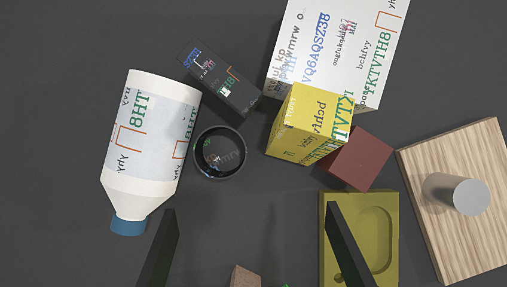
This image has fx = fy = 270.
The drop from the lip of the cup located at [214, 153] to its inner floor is 4cm.
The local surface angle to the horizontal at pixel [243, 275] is 90°.
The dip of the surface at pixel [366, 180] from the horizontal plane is 0°.
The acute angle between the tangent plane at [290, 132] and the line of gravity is 17°.
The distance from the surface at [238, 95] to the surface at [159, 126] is 7cm.
